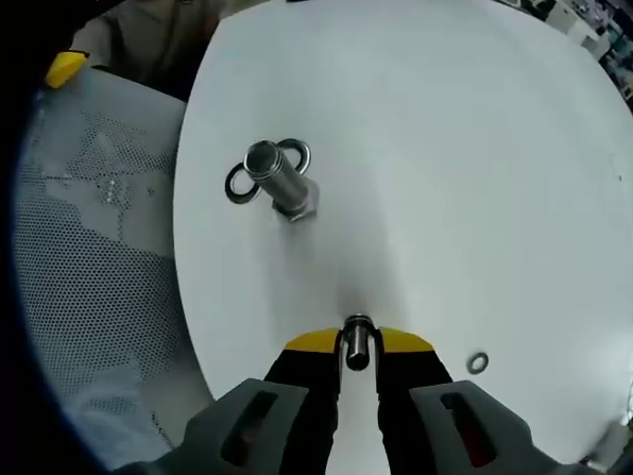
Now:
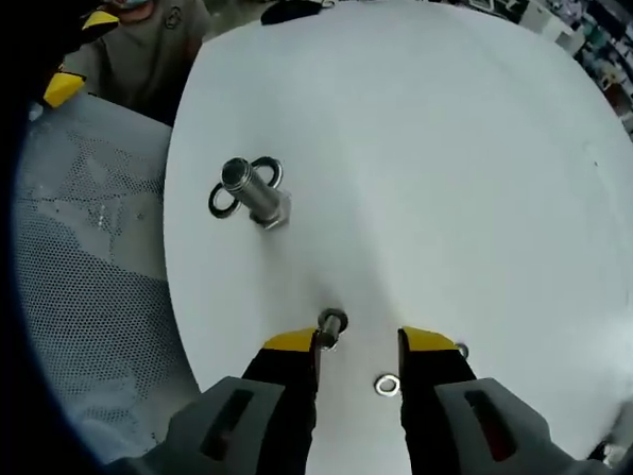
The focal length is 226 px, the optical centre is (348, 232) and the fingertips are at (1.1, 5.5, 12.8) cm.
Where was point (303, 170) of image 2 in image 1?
[327, 157]
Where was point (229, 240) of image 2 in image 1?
[247, 229]
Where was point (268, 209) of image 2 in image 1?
[295, 200]
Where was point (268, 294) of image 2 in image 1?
[288, 291]
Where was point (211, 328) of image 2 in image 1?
[222, 321]
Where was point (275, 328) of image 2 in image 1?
[296, 328]
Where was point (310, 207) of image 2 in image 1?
[336, 198]
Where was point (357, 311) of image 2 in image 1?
[378, 313]
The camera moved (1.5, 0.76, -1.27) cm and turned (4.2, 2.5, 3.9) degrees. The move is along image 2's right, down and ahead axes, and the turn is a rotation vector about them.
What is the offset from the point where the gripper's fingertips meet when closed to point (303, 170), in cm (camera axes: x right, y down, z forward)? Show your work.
Match in image 1: (327, 157)
Lens distortion: too large to triangulate
Depth ≈ 18.0 cm
Right of the camera ≈ -3.7 cm
Down from the camera ≈ -5.1 cm
From the fingertips = (right, down, depth) − fingertips = (-3.7, -5.1, 18.0) − (1.1, 5.5, 12.8) = (-4.8, -10.6, 5.2) cm
Between the fingers? no
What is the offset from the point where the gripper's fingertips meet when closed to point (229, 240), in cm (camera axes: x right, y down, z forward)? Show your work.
Match in image 1: (247, 229)
Lens distortion: too large to triangulate
Depth ≈ 16.8 cm
Right of the camera ≈ -9.7 cm
Down from the camera ≈ 0.7 cm
From the fingertips = (right, down, depth) − fingertips = (-9.7, 0.7, 16.8) − (1.1, 5.5, 12.8) = (-10.8, -4.8, 4.0) cm
Between the fingers? no
